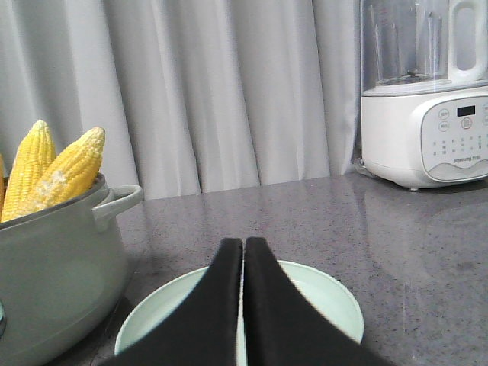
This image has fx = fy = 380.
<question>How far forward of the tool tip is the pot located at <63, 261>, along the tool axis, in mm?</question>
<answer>About 166 mm</answer>
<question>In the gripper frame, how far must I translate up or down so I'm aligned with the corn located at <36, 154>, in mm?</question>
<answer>63 mm down</answer>
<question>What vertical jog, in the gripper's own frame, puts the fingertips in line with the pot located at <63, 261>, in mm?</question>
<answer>106 mm down</answer>
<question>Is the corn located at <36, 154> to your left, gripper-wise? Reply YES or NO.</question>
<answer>YES</answer>
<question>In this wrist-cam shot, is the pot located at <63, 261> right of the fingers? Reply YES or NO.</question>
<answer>NO</answer>
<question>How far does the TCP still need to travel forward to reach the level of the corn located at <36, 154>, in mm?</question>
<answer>About 316 mm</answer>
